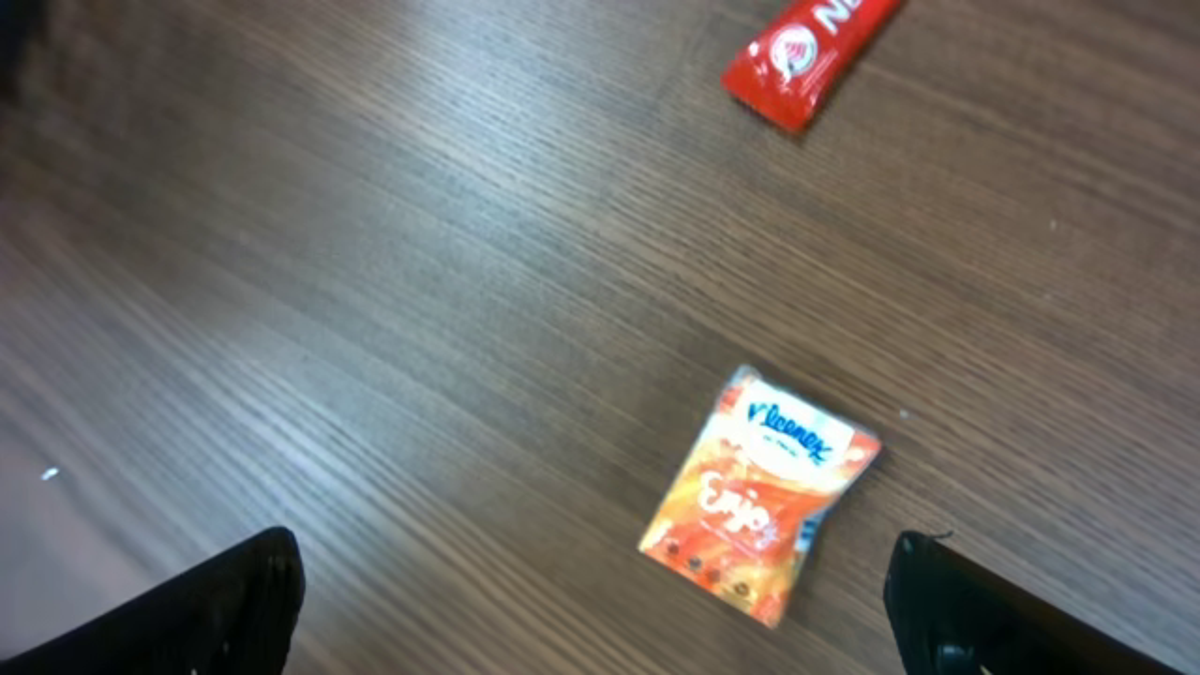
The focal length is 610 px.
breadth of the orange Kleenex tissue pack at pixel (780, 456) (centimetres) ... 5
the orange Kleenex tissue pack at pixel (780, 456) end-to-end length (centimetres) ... 7
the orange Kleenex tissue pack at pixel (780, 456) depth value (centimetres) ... 20
